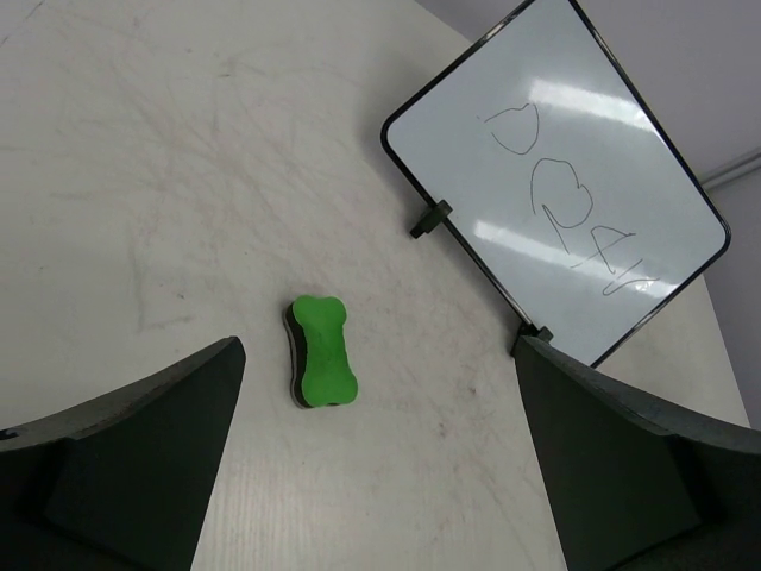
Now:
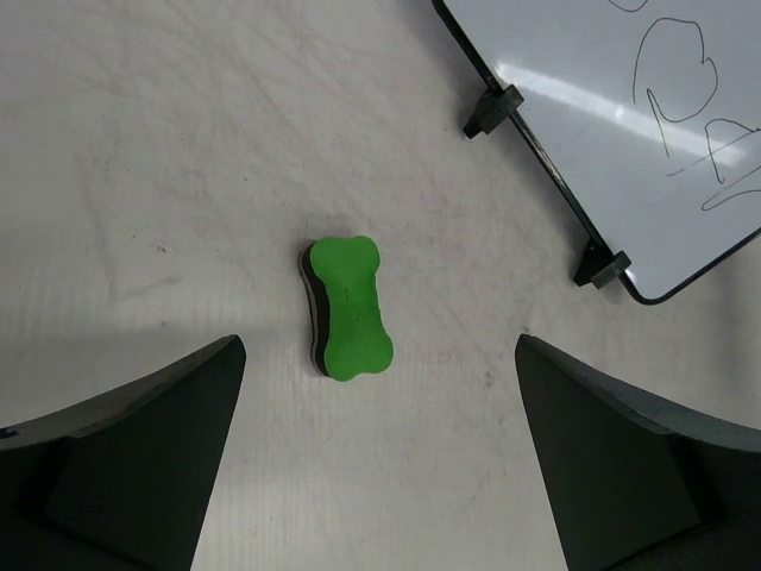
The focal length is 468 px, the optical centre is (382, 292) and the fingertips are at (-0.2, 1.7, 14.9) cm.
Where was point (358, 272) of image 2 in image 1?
[329, 322]
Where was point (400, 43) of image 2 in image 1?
[360, 172]
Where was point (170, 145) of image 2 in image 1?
[194, 226]
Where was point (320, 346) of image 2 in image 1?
[298, 379]
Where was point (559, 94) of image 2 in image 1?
[478, 207]
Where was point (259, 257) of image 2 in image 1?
[253, 309]
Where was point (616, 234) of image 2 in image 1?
[538, 313]
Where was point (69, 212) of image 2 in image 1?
[118, 263]
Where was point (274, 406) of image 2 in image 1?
[258, 427]
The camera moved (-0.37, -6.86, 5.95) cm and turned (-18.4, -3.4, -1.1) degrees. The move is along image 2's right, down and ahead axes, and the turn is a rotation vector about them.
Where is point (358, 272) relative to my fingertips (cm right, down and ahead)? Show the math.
In image 1: (329, 322)
Lens distortion: small
With the camera's turn undone = (329, 322) rotated by (18.4, 3.4, 1.1) degrees = (357, 168)
Shift in y = 168 - 272 = -104 px
Pixels from centre = 168 - 292 = -124 px
Depth = (focal length · move down - pixels from centre · move ahead) / shift = (468 · (-6.86) - (-124) · 5.95) / (-104) = (-3210.48 - (-737.8)) / (-104) = -2472.68 / (-104) = 23.8 cm
Right of the camera = (x - centre x) · depth / focal length = (358 - 382) · 23.8 / 468 = -1.2 cm
Down from the camera = (y - centre y) · depth / focal length = (272 - 292) · 23.8 / 468 = -1.0 cm
From the fingertips = (right, down, depth) - fingertips = (-1.2, -1.0, 23.8) - (-0.2, 1.7, 14.9) = (-1.0, -2.7, 8.9) cm
If I closed now, would that point be between the fingertips? no
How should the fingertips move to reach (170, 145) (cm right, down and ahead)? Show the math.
In image 1: (194, 226)
Lens distortion: small
With the camera's turn undone = (194, 226) rotated by (18.4, 3.4, 1.1) degrees = (211, 59)
Shift in y = 59 - 145 = -86 px
Pixels from centre = 59 - 292 = -233 px
Depth = (focal length · move down - pixels from centre · move ahead) / shift = (468 · (-6.86) - (-233) · 5.95) / (-86) = (-3210.48 - (-1386.35)) / (-86) = -1824.13 / (-86) = 21.2 cm
Right of the camera = (x - centre x) · depth / focal length = (170 - 382) · 21.2 / 468 = -9.6 cm
Down from the camera = (y - centre y) · depth / focal length = (145 - 292) · 21.2 / 468 = -6.7 cm
From the fingertips = (right, down, depth) - fingertips = (-9.6, -6.7, 21.2) - (-0.2, 1.7, 14.9) = (-9.4, -8.4, 6.3) cm
If I closed now, would that point be between the fingertips? no
